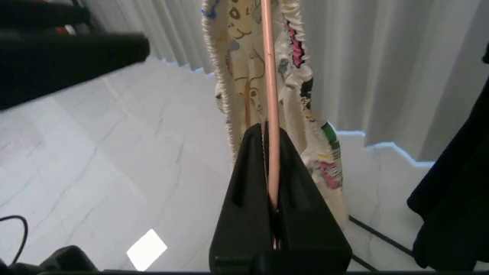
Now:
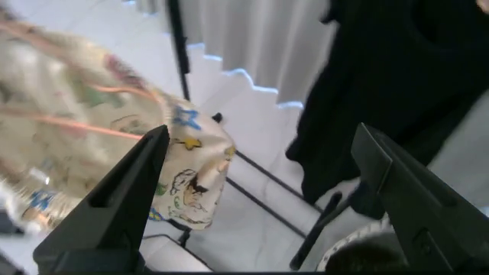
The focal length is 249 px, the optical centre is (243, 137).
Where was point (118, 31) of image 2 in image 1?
[203, 98]
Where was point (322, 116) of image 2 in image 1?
[442, 165]
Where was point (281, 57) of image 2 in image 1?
[364, 99]
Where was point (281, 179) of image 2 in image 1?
[387, 234]
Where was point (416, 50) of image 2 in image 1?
out of view
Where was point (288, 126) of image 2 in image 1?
[382, 170]
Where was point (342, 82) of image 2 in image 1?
[468, 127]
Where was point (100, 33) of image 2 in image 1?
[188, 102]
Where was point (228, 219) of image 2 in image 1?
out of view
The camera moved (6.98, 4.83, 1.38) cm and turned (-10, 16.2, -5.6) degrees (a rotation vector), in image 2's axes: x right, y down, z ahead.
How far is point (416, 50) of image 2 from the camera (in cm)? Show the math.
In image 1: out of view, so can't triangulate
Estimated depth: about 32.2 cm
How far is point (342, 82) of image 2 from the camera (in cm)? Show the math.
In image 1: (468, 127)
Lens distortion: too large to triangulate
Estimated depth: about 55.7 cm
